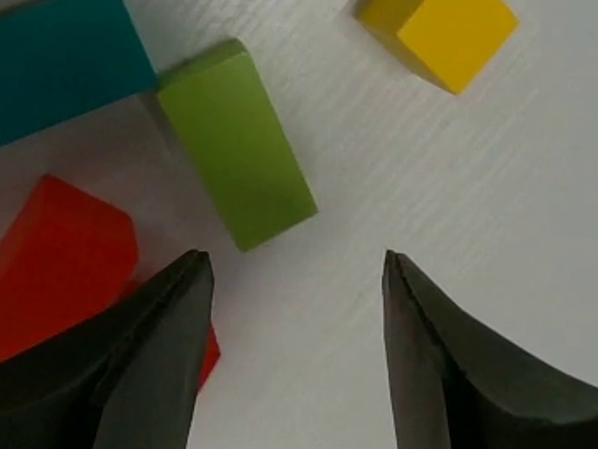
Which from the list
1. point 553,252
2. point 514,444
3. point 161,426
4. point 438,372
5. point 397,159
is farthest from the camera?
point 553,252

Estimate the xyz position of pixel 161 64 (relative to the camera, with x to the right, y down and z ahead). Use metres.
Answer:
(-0.034, -0.040, 0.164)

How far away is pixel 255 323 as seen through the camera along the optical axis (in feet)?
0.678

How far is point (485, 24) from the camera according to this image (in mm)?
158

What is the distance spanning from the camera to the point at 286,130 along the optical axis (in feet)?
0.596

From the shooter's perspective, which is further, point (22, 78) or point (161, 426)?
point (22, 78)

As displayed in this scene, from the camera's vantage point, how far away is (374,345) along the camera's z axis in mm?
225

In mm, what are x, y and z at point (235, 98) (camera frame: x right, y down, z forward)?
(-15, -31, 161)

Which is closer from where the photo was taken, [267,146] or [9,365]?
[9,365]

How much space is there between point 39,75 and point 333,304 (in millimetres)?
112

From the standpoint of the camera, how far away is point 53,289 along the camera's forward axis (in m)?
0.156

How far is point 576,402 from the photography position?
0.071 meters

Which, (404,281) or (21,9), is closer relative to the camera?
(404,281)

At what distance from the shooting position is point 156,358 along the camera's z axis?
106 millimetres

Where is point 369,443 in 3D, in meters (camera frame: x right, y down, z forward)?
(0.026, 0.080, 0.244)

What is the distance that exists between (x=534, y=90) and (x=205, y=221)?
10.8cm

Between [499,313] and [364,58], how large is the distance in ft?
0.363

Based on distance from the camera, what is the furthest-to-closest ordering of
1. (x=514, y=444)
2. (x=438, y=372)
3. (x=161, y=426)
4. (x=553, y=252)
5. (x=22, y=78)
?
(x=553, y=252), (x=22, y=78), (x=161, y=426), (x=438, y=372), (x=514, y=444)

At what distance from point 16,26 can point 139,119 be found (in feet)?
0.124

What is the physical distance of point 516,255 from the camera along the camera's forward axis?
0.743 ft

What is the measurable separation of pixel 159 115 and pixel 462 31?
7.8cm

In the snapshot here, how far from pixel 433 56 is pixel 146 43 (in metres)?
0.070

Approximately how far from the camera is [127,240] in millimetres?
162
